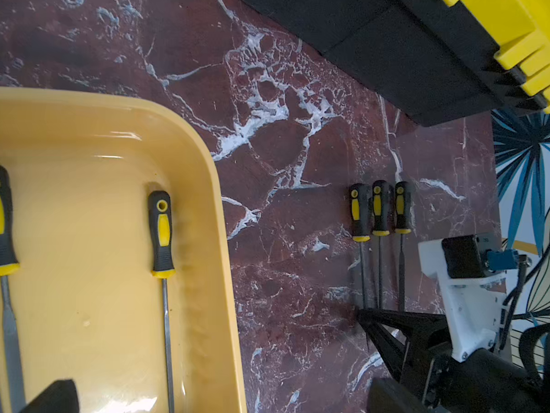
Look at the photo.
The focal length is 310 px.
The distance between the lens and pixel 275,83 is 0.324 meters.
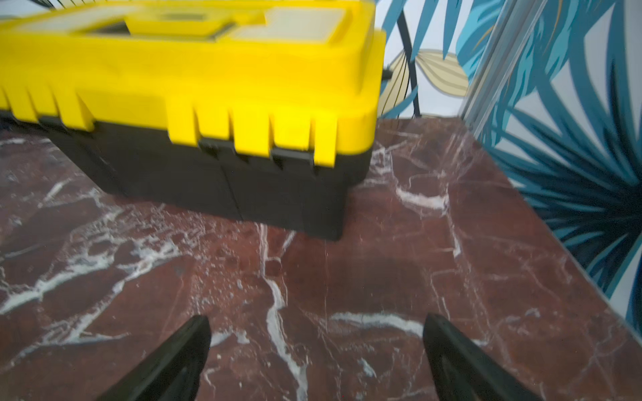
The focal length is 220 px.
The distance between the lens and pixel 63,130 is 0.200 meters.
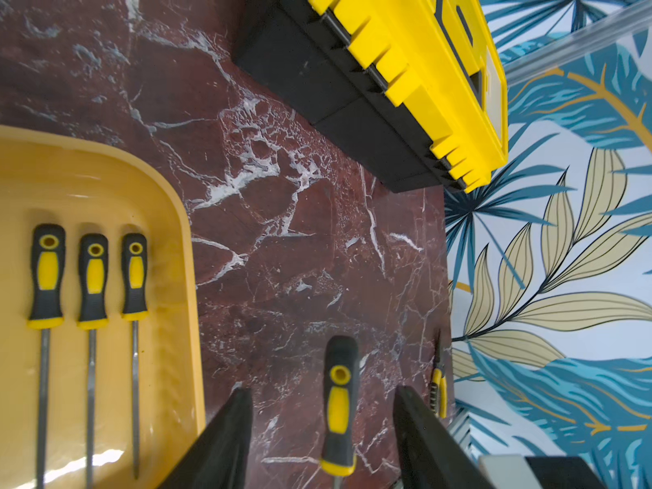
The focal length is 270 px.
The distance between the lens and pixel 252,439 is 0.278 meters.
